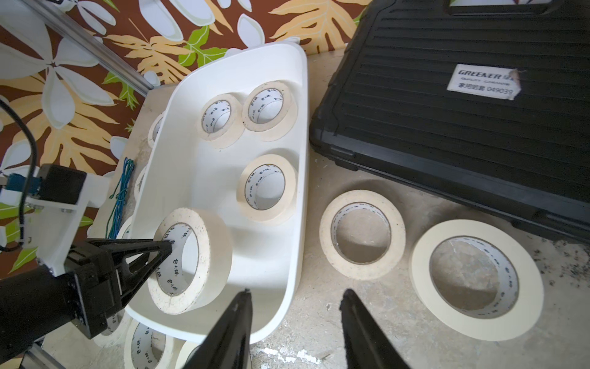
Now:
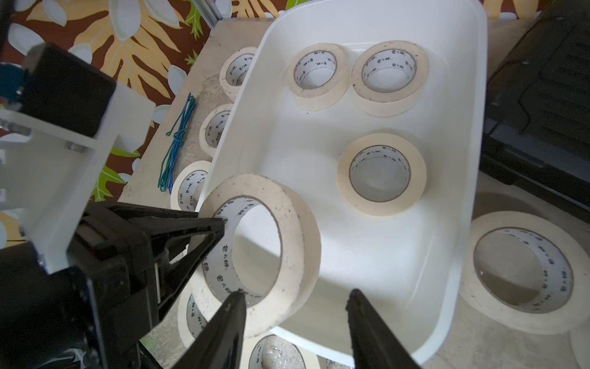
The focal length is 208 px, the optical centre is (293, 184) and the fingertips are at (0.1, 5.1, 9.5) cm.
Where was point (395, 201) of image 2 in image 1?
[276, 206]
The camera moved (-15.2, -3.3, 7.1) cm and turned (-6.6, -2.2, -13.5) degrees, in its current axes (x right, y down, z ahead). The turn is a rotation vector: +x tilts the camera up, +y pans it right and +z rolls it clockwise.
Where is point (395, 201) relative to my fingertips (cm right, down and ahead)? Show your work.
Same point in image 1: (276, 206)
Lens distortion: small
Without the rotation = (276, 206) rotated by (6.6, 2.2, 13.5) degrees = (282, 179)
Shift in x = 282 - 395 = -113 px
Pixels from centre = 282 - 293 = -11 px
Depth = (focal length * move right - pixels from centre * move ahead) / shift = (208 * (-15.2) - (-11) * 7.1) / (-113) = (-3161.6 - (-78.1)) / (-113) = -3083.5 / (-113) = 27.3 cm
Right of the camera = (x - centre x) * depth / focal length = (395 - 293) * 27.3 / 208 = 13.4 cm
Down from the camera = (y - centre y) * depth / focal length = (201 - 184) * 27.3 / 208 = 2.2 cm
From the fingertips = (right, down, depth) - fingertips = (13.4, 2.2, 27.3) - (0.1, 5.1, 9.5) = (13.3, -2.9, 17.8) cm
Between the fingers? no
